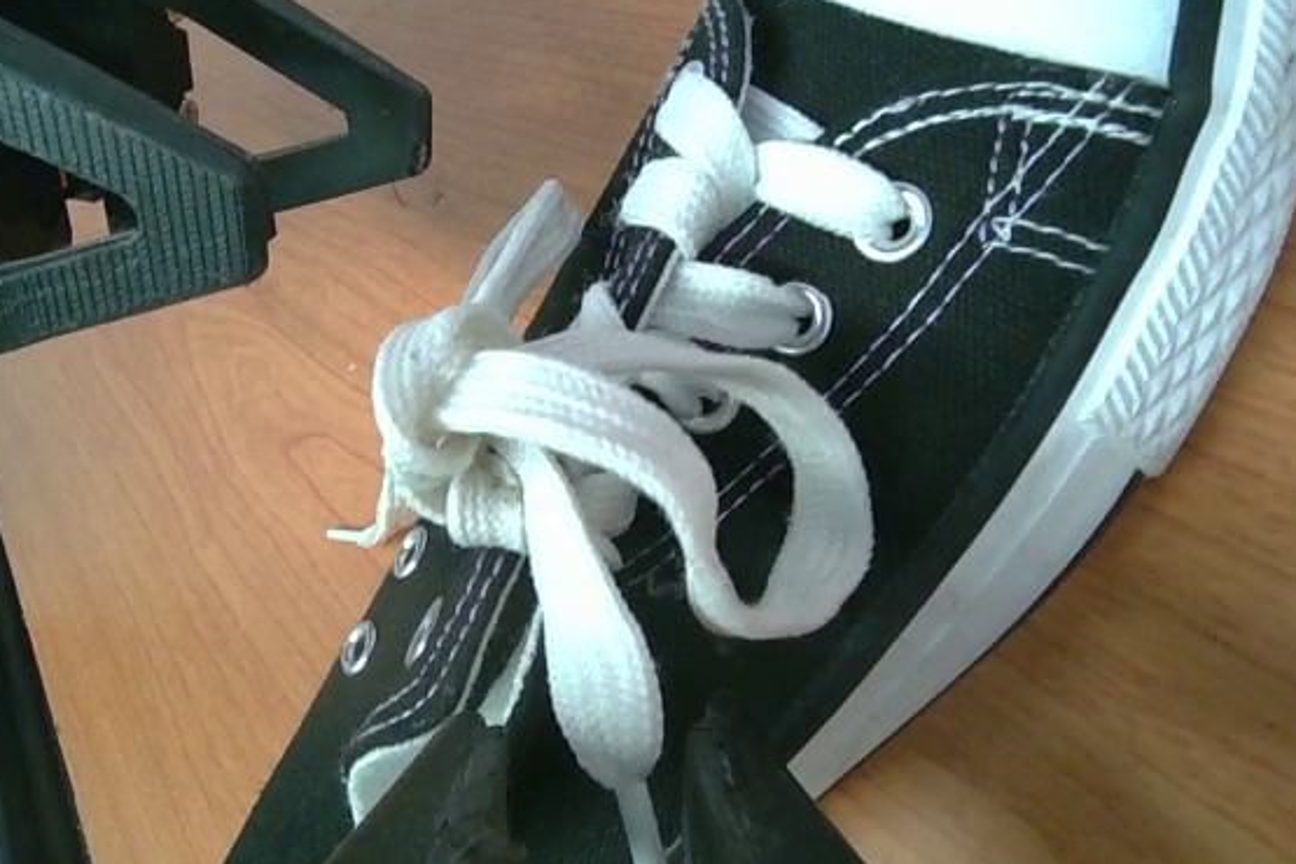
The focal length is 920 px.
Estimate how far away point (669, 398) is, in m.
0.12
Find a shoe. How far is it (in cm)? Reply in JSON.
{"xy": [911, 279], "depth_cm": 10.8}
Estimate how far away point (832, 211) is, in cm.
11.1
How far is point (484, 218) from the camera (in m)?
0.23
